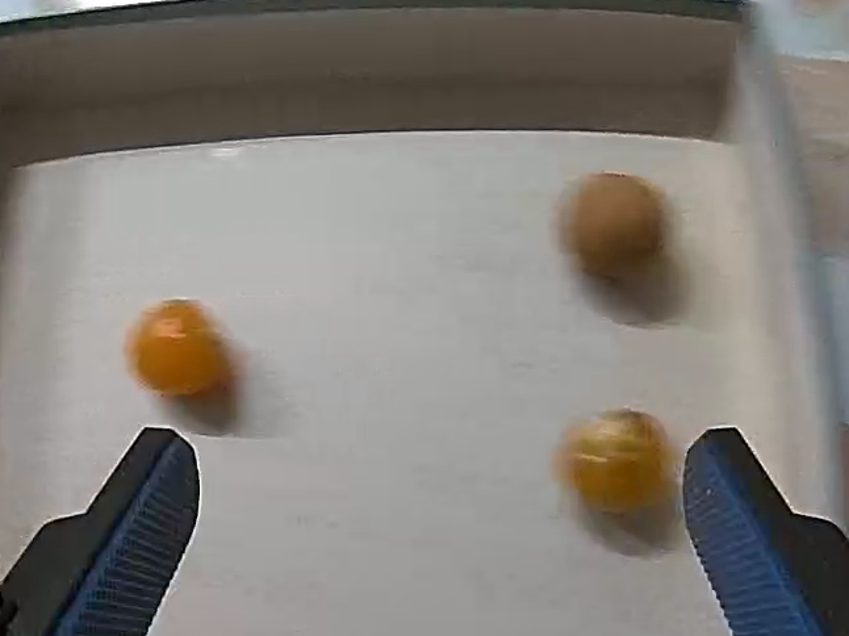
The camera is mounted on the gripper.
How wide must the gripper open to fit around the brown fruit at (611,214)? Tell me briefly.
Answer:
roughly 2.3 cm
